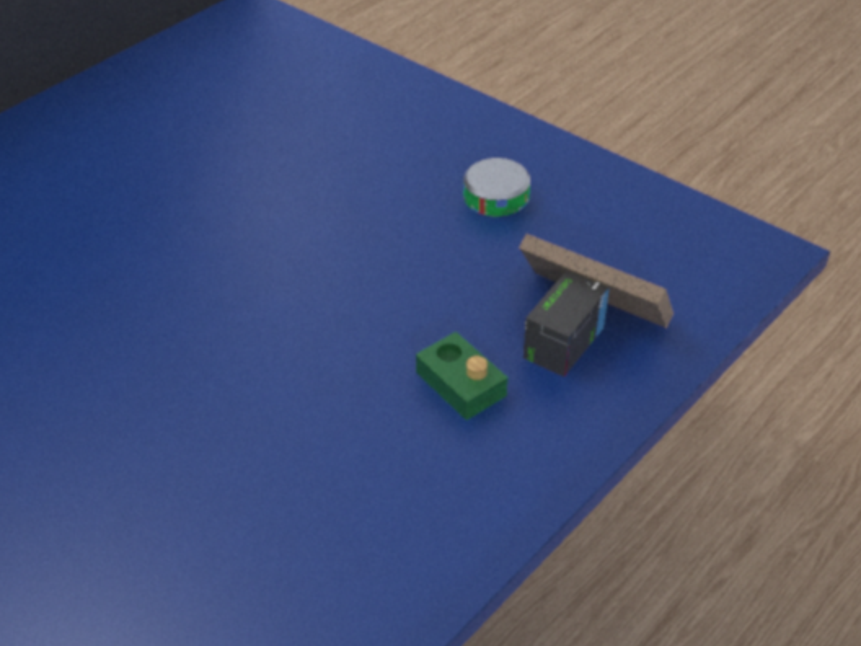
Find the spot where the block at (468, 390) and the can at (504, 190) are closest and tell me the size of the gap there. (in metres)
0.238
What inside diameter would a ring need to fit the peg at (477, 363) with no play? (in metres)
0.021
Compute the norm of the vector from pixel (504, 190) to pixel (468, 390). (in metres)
0.338
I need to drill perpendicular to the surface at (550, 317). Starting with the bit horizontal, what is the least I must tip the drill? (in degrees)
89
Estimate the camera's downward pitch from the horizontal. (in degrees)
44
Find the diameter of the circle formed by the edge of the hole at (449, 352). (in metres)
0.028
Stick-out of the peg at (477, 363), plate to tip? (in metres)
0.013
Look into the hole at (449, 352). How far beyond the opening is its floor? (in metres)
0.010
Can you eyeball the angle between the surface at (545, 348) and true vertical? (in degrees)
0
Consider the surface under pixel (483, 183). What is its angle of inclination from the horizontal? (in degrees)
1
